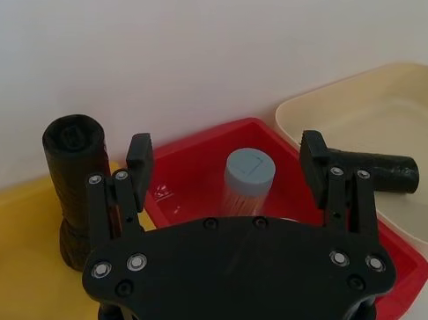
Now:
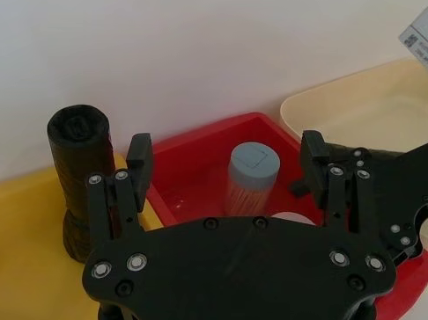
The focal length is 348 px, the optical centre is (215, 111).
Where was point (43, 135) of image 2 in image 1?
[39, 144]
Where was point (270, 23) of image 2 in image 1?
[264, 30]
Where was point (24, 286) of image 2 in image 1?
[20, 295]
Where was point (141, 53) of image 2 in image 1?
[136, 61]
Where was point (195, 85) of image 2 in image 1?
[190, 92]
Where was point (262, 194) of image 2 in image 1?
[258, 200]
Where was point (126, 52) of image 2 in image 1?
[121, 61]
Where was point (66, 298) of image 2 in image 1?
[63, 307]
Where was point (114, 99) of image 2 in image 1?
[109, 108]
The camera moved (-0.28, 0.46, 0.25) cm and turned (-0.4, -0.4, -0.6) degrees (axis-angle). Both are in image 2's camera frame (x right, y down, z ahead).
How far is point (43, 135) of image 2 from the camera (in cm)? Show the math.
Match in image 1: (39, 144)
Lens distortion: small
Corrected for the turn = (39, 144) rotated by (0.4, 0.4, 0.6) degrees = (42, 140)
Shift in y = 140 − 135 = 5 px, too small to triangulate
Depth ≈ 31.3 cm
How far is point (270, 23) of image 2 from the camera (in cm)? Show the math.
Match in image 1: (264, 30)
Lens distortion: small
Corrected for the turn = (264, 30) rotated by (0.4, 0.4, 0.6) degrees = (267, 28)
Shift in y = 28 − 23 = 5 px, too small to triangulate
Depth ≈ 38.7 cm
